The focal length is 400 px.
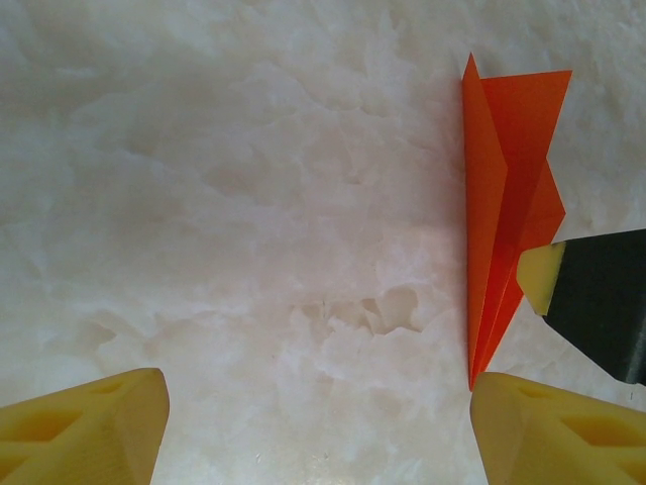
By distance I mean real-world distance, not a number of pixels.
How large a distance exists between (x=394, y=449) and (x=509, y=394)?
0.540 feet

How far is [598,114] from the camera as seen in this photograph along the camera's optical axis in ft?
1.164

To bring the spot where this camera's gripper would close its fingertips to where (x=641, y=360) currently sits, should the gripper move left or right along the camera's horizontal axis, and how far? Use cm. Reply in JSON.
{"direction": "right", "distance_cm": 11.9}

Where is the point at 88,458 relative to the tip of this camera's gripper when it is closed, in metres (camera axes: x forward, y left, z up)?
(-0.029, 0.038, -0.001)

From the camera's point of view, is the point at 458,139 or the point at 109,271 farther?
the point at 458,139

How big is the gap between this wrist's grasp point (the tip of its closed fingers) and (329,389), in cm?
11.8

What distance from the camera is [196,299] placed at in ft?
0.584

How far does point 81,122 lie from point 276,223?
9.4 cm

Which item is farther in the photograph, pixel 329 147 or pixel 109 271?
pixel 329 147

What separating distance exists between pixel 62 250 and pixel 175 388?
73 millimetres

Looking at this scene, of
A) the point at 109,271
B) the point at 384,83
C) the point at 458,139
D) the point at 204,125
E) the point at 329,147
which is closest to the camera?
the point at 109,271

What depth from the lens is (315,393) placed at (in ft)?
0.660

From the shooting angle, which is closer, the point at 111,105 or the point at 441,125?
the point at 111,105

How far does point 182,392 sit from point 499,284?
183 millimetres

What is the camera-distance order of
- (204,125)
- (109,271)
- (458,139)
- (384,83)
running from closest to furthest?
(109,271) < (204,125) < (384,83) < (458,139)

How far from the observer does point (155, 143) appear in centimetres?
17.6

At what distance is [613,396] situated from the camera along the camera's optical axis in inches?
12.83

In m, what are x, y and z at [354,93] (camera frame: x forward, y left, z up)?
(0.230, -0.022, 0.088)

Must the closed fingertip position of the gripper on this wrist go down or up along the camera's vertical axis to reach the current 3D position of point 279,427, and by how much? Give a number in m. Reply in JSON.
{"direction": "down", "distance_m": 0.053}

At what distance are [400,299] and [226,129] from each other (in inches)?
5.24

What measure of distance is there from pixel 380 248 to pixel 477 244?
0.067m

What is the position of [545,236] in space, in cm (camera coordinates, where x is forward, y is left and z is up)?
(26.1, -15.2, 0.6)

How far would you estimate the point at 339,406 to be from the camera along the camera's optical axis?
8.14 inches

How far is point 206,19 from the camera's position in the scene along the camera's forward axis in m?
0.192

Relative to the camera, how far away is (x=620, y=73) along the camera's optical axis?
0.381 metres

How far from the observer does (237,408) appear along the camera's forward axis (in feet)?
0.597

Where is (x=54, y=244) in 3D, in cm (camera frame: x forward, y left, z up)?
(15.5, 10.3, 0.1)
